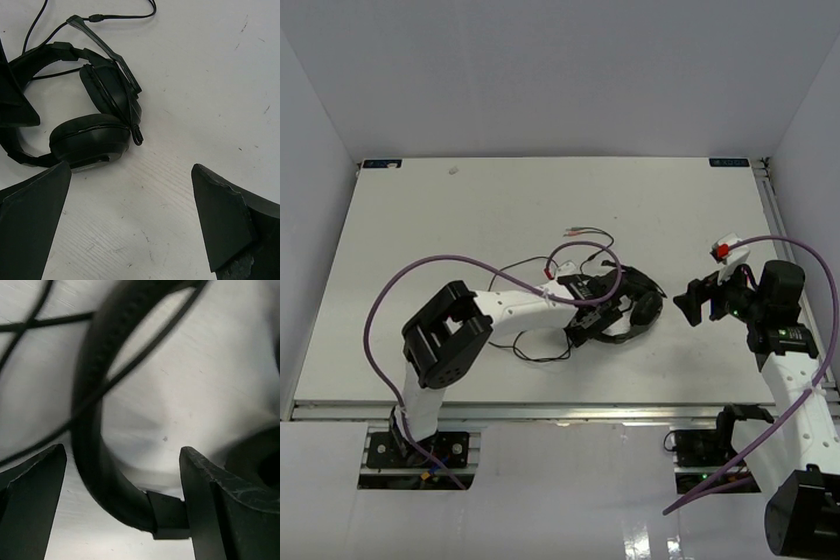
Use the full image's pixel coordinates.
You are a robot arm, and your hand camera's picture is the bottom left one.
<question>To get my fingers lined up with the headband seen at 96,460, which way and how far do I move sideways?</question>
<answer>left by 1.2 cm</answer>
